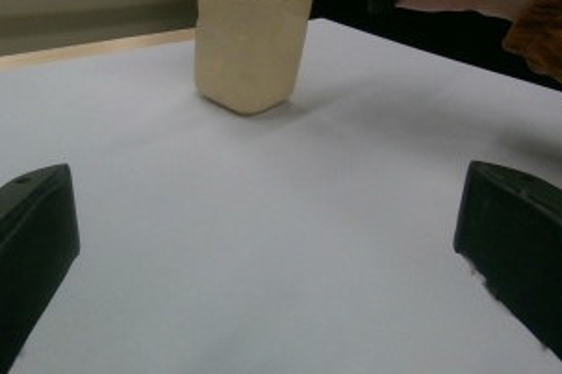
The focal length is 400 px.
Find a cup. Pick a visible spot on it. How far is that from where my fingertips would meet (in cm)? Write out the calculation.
Where the fingertips would meet: pixel (261, 179), depth: about 11.4 cm
Cup: pixel (251, 23), depth: about 32.6 cm
Ahead = object depth - fingertip depth = 32.6 - 11.4 = 21.2 cm
Right of the fingertips: about 1.0 cm
Down from the fingertips: about -11.3 cm
Straight-line distance = sqrt(ahead^2 + right^2 + down^2) = sqrt(21.2^2 + 1.0^2 + (-11.3)^2) = 24.0 cm
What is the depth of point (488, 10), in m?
0.336
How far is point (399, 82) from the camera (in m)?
0.496
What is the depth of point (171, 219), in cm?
24.9
